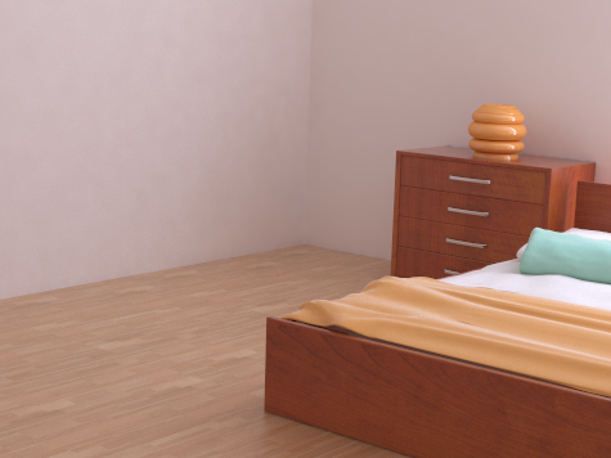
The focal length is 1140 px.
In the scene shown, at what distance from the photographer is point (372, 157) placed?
5892mm

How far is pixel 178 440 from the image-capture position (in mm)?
3217

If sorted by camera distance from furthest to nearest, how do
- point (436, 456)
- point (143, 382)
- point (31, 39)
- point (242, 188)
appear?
point (242, 188) → point (31, 39) → point (143, 382) → point (436, 456)

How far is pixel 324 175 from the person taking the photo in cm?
611

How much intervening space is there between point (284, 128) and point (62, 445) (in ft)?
10.2

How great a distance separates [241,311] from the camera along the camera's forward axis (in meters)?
4.71

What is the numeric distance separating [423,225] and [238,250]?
3.59 feet

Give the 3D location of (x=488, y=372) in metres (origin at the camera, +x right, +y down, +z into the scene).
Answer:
(0.47, 0.37, 2.93)

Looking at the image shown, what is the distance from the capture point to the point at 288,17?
19.4ft

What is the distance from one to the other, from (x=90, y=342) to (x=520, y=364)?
182 cm

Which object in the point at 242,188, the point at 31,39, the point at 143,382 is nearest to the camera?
the point at 143,382

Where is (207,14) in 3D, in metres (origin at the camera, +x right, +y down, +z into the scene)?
(-0.46, -1.02, 5.49)

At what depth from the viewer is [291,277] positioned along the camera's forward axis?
5409 millimetres

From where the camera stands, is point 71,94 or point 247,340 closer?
point 247,340

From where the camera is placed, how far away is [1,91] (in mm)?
4680

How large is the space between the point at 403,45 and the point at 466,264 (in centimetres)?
125

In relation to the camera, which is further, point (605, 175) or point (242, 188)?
point (242, 188)

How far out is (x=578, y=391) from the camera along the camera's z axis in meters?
2.78

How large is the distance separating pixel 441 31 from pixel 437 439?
292cm

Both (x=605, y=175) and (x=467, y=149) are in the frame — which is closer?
(x=605, y=175)

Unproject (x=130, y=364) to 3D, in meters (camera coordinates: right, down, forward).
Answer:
(-0.60, 0.46, 3.93)

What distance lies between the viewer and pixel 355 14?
5.87 metres

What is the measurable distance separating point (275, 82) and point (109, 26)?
1116 mm
